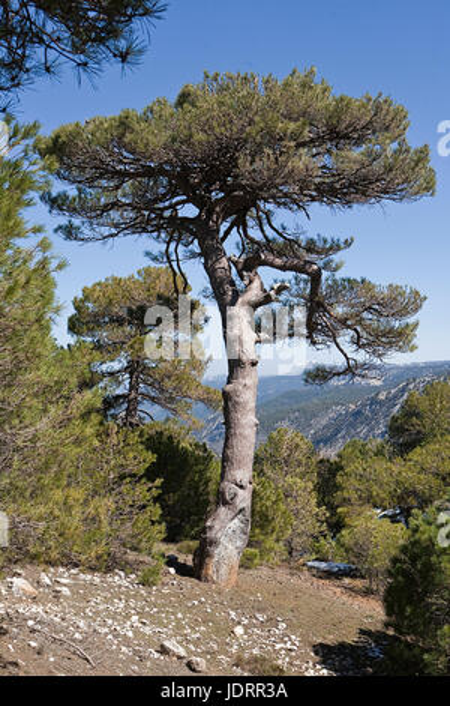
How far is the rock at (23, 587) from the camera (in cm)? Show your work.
Opposite edges: (12, 584), (37, 591)
Real size ~ 26.3 cm
Size in the image = sqrt((37 - 12)**2 + (591 - 584)**2) = 26 px
Focal length ~ 520 px
Depth = focal length * real size / size in the image = 520 * 26.3 / 26 = 526.0 cm
